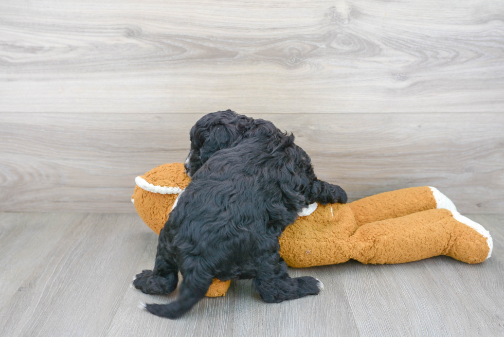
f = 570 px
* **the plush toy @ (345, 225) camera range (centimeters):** 92
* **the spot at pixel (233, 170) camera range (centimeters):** 79
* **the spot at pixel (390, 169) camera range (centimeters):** 109
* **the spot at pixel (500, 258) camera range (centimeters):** 95
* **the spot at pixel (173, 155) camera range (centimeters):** 108
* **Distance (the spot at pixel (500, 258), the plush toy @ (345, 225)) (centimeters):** 27
